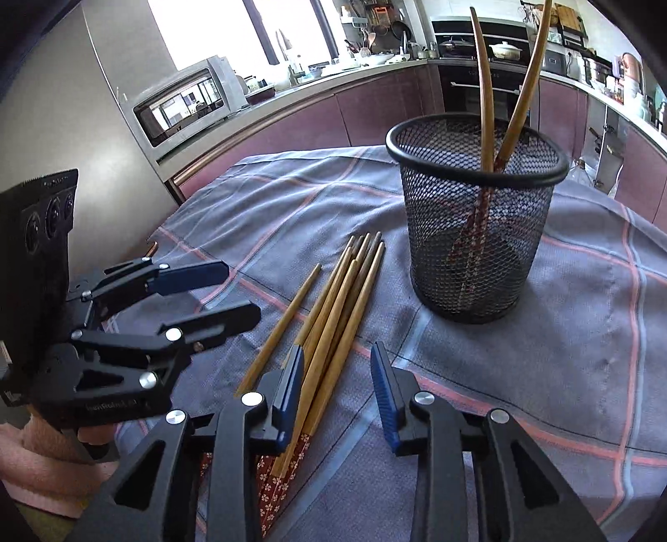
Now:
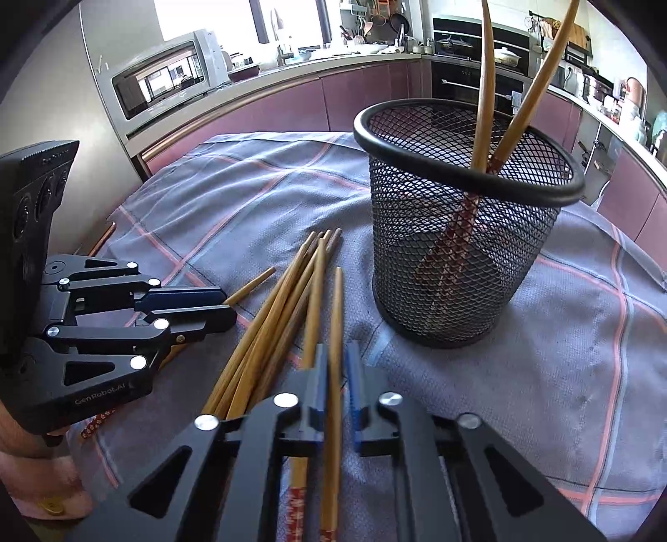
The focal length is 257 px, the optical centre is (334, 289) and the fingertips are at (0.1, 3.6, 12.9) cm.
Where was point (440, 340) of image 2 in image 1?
[471, 316]
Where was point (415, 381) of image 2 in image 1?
[454, 351]
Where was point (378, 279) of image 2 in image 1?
[415, 270]
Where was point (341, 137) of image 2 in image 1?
[367, 151]
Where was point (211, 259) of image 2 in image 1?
[262, 267]
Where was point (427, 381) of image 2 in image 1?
[463, 352]
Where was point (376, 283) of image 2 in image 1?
[414, 273]
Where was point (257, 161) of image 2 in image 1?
[292, 179]
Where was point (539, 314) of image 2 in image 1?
[556, 289]
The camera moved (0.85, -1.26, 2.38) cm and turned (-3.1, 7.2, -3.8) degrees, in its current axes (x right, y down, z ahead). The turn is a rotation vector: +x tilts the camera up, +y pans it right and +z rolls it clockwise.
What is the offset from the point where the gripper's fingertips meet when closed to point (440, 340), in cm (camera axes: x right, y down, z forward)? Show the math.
Same point in image 1: (471, 316)
Lens distortion: large, but it mostly cancels out here
With the camera's turn undone = (471, 316) rotated by (3.1, -7.2, 3.8) degrees = (430, 308)
Shift in y = 308 − 340 = -32 px
Pixels from centre = 308 − 289 = 19 px
Depth = (focal length × move down − pixels from centre × move ahead) / shift = (257 × (-1.26) − 19 × 2.38) / (-32) = (-323.82 − 45.22) / (-32) = -369.04 / (-32) = 11.5 cm
Right of the camera ≈ 5.1 cm
Down from the camera ≈ 2.5 cm
From the fingertips = (right, down, depth) − fingertips = (5.1, 2.5, 11.5) − (0.1, 3.6, 12.9) = (5.0, -1.1, -1.4) cm
Between the fingers? maybe
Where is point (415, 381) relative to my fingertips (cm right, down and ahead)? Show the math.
Same point in image 1: (454, 351)
Lens distortion: large, but it mostly cancels out here
With the camera's turn undone = (454, 351) rotated by (3.1, -7.2, 3.8) degrees = (412, 340)
Shift in y = 340 − 381 = -41 px
Pixels from centre = 340 − 289 = 51 px
Depth = (focal length × move down − pixels from centre × move ahead) / shift = (257 × (-1.26) − 51 × 2.38) / (-41) = (-323.82 − 121.38) / (-41) = -445.2 / (-41) = 10.9 cm
Right of the camera ≈ 3.7 cm
Down from the camera ≈ 4.2 cm
From the fingertips = (right, down, depth) − fingertips = (3.7, 4.2, 10.9) − (0.1, 3.6, 12.9) = (3.6, 0.6, -2.0) cm
Between the fingers? maybe
